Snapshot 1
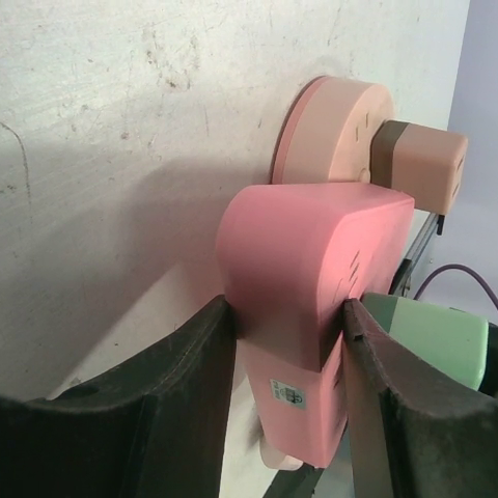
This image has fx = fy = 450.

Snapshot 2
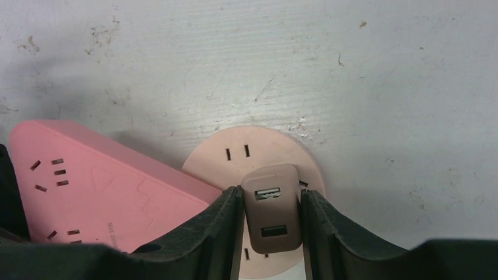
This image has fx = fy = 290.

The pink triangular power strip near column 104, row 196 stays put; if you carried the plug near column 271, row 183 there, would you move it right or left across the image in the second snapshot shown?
Left.
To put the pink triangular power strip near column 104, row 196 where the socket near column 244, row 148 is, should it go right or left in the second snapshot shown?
Right.
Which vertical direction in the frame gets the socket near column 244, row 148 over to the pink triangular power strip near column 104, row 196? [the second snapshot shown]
Down.
